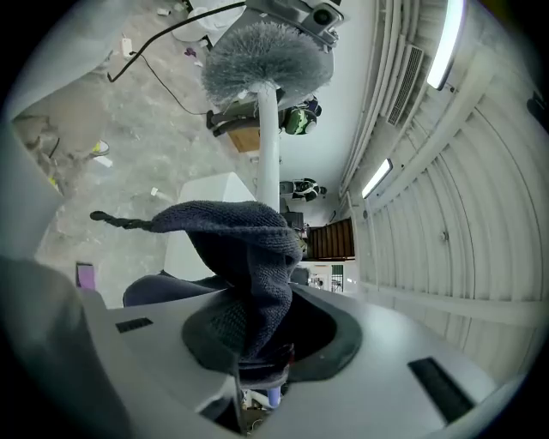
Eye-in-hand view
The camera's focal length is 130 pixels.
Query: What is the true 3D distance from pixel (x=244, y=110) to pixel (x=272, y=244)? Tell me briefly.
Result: The estimated distance from pixel (x=272, y=244) to pixel (x=244, y=110) is 1.761 meters.
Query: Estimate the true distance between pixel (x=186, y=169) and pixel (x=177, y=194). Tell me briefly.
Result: Going straight from pixel (x=186, y=169) to pixel (x=177, y=194) covers 0.284 meters.
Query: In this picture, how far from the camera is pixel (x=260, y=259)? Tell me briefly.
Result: The image puts pixel (x=260, y=259) at a depth of 0.077 meters.
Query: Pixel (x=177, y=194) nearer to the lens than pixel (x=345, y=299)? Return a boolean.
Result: false
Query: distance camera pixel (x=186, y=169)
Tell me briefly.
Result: Pixel (x=186, y=169) lies at roughly 1.137 meters from the camera.
